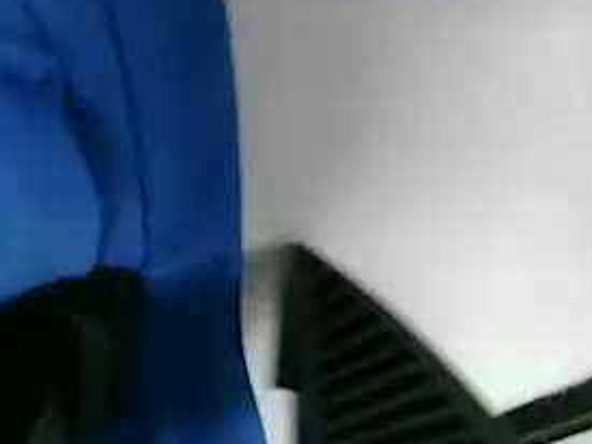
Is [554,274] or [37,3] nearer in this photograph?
[37,3]

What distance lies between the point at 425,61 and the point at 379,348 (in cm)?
3.2

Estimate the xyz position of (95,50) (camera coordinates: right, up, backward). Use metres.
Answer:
(-0.020, 0.018, -0.098)

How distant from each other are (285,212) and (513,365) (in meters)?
0.054

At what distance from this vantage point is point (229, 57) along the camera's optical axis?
10.2 centimetres

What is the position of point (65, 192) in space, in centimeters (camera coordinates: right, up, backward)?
(-2.6, 0.3, -10.8)

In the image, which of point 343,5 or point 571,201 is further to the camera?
point 571,201

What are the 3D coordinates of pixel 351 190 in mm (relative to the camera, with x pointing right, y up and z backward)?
(7, 4, -118)

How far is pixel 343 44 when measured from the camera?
0.338 ft

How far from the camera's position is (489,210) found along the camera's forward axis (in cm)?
12.8

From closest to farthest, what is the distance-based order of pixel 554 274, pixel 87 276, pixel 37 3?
pixel 37 3, pixel 87 276, pixel 554 274

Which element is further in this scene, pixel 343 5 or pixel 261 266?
pixel 261 266

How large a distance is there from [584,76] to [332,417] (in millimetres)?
49

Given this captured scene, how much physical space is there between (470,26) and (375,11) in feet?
0.038

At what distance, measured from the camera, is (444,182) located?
0.400ft

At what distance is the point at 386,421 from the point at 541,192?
4.2 centimetres

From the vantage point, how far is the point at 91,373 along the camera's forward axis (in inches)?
4.58

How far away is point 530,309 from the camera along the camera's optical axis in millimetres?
145

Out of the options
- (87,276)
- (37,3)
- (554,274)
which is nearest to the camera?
(37,3)

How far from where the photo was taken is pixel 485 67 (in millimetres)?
111

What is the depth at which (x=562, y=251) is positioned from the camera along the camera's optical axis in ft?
0.454

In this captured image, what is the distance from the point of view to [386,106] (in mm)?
111

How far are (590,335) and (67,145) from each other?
88 millimetres
